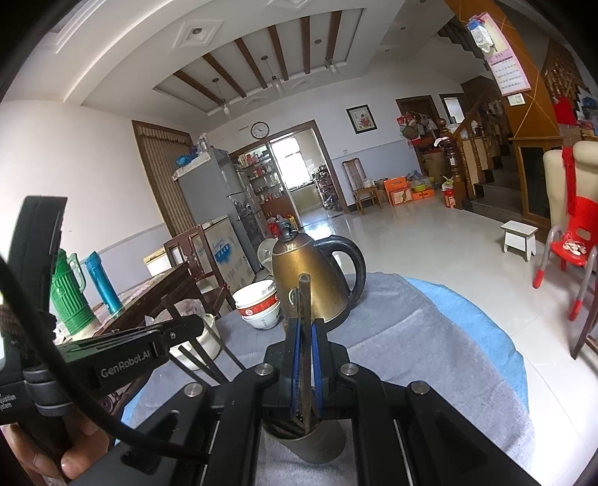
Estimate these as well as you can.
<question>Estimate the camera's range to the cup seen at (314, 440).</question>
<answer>Around 0.19 m.</answer>
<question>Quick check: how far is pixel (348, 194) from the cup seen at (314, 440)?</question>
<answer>Around 4.59 m.</answer>
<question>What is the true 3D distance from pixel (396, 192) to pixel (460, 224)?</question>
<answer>Around 1.84 m.</answer>
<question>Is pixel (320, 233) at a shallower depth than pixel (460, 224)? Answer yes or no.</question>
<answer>No.</answer>
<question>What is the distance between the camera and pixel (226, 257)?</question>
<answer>Around 2.23 m.</answer>
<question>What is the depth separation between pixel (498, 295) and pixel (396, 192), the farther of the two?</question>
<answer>Around 2.72 m.</answer>
